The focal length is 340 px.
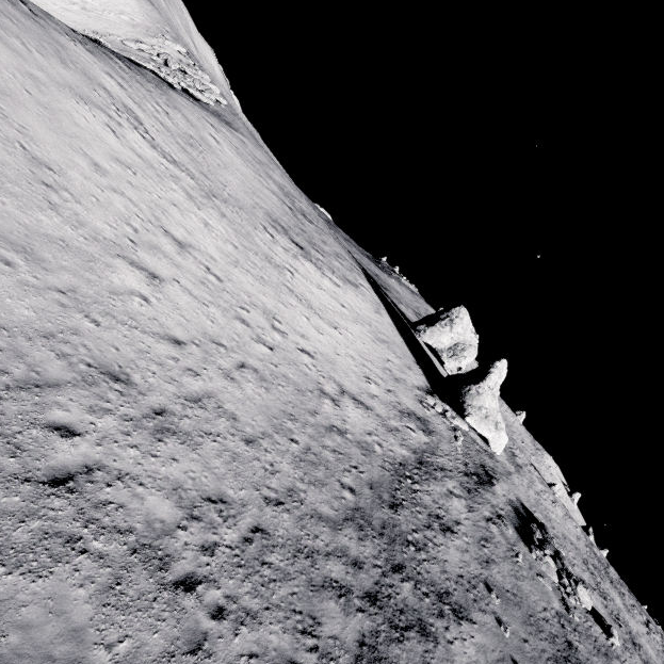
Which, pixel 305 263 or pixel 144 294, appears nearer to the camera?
pixel 144 294

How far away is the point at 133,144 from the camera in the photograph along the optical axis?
52.6 feet

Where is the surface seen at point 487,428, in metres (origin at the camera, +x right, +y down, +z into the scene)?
(12.25, 7.64, 26.80)

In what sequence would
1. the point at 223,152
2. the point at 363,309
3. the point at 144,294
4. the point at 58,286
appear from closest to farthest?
the point at 58,286, the point at 144,294, the point at 223,152, the point at 363,309

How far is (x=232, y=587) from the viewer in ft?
25.3

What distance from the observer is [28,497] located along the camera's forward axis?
5.99 m

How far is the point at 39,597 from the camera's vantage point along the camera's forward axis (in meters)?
5.28

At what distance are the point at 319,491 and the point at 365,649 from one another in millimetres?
4298

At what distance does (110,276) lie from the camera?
10.7 m

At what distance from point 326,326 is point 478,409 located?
14669 mm

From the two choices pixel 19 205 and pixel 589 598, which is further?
pixel 589 598

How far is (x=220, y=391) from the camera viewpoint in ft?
37.9

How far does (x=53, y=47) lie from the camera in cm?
1493

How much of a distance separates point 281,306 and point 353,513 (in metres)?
10.8

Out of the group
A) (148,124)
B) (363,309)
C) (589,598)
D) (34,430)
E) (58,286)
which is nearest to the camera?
(34,430)

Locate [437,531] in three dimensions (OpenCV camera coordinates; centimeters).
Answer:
(479, 905, 1539)

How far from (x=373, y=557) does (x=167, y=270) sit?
12819 mm

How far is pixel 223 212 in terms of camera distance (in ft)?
64.7

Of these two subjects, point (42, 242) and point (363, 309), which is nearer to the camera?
point (42, 242)

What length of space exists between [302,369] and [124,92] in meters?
17.3

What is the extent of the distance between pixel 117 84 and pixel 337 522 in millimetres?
23358

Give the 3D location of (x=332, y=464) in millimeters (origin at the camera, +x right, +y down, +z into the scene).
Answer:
(5, 5250, 13472)

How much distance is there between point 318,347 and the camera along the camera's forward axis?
1903cm
